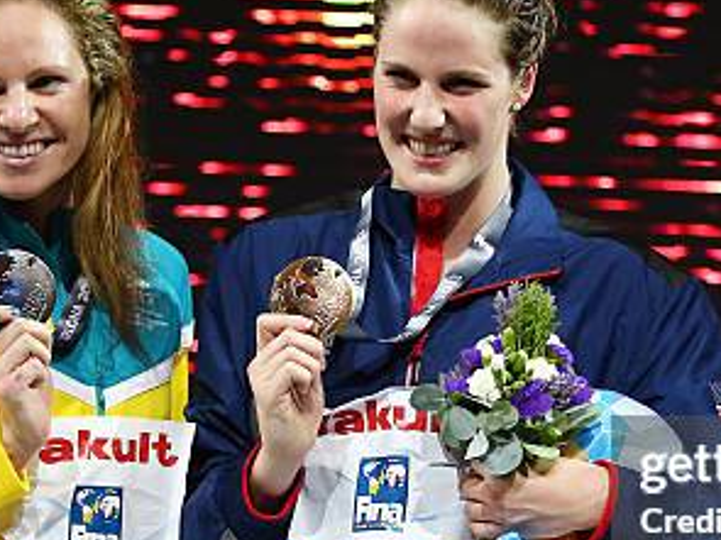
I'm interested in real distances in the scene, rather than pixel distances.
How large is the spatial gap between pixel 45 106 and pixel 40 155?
0.06m

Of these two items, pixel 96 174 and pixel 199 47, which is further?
pixel 199 47

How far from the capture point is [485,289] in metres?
5.33

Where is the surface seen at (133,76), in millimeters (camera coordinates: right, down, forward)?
(-302, -256, 6013)

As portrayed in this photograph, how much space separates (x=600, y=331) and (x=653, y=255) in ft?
0.78

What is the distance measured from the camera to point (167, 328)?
18.9 feet

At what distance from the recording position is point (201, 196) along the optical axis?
788 cm

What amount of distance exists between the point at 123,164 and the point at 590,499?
991 millimetres

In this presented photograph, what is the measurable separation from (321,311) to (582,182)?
2.83m

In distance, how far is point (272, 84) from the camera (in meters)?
7.91

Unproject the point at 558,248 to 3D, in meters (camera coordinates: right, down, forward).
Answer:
(0.24, -0.03, 5.38)

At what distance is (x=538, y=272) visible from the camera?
5.32m

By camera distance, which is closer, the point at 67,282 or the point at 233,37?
the point at 67,282

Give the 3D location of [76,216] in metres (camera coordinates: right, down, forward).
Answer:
(-0.36, -0.07, 5.69)

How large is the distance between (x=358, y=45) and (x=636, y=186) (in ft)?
1.80

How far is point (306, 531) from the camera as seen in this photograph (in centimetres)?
522

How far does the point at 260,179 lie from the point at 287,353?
2.85 metres

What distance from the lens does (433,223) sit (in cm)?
548

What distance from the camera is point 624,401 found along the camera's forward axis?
204 inches

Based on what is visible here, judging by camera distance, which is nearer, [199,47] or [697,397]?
[697,397]

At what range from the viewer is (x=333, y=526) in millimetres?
5203
